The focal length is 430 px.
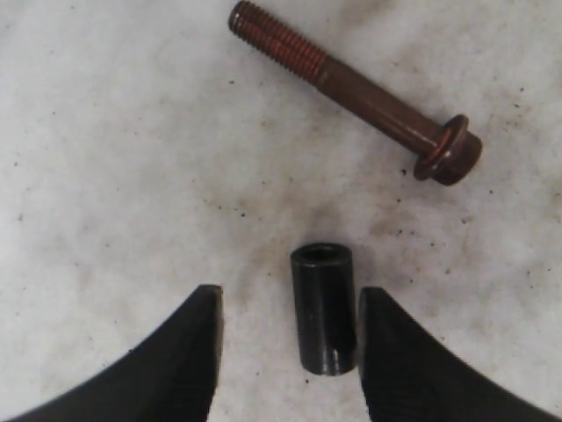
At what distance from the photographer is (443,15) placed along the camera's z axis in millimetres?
117

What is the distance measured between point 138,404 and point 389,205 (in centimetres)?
8.8

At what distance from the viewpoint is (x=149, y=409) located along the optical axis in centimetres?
6.2

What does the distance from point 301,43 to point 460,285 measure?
0.09 meters

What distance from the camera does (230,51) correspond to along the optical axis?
120 millimetres

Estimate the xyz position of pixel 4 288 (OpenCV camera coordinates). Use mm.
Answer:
(-85, 30, 135)

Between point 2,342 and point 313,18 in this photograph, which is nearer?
point 313,18

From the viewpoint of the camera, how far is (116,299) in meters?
0.14

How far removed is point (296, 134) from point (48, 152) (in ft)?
0.23

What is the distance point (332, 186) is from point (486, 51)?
0.06 m

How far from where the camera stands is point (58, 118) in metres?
0.12

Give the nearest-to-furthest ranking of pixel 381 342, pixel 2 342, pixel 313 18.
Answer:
1. pixel 381 342
2. pixel 313 18
3. pixel 2 342

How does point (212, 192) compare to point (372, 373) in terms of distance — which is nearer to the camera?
point (372, 373)

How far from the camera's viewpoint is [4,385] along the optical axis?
14.2cm

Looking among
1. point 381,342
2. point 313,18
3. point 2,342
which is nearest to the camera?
point 381,342

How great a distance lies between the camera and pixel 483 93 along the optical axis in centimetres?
12.1

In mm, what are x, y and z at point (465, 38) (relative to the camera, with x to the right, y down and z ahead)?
(50, -42, 118)

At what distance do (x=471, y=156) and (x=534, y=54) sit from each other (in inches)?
1.40

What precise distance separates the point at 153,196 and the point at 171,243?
15 millimetres

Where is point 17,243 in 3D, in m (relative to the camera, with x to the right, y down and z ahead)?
(-0.080, 0.016, 0.132)

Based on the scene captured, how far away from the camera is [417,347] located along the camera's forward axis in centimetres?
8.3

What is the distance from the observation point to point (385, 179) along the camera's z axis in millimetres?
127

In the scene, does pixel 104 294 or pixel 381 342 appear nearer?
pixel 381 342
